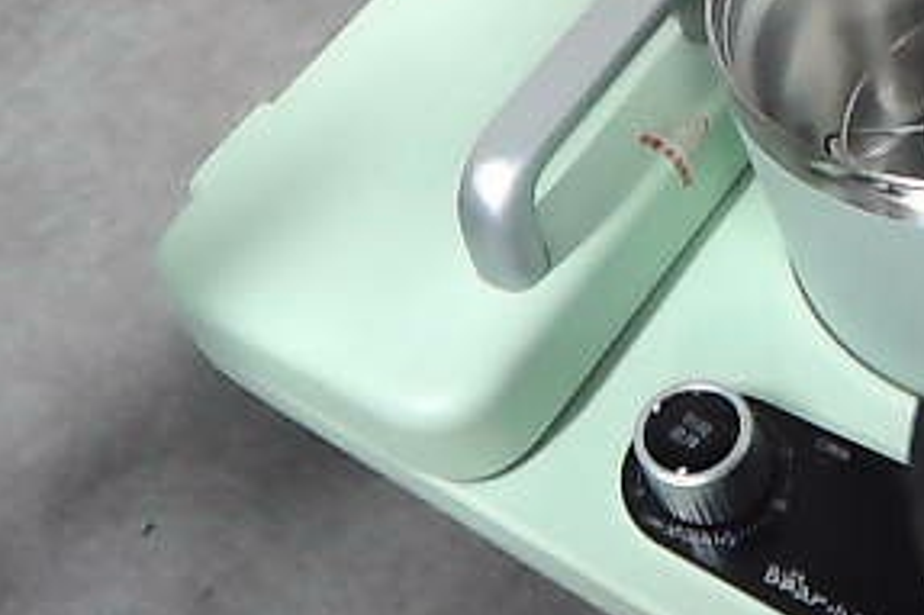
The knob @ (703, 449) has a width of 3.4 centimeters.
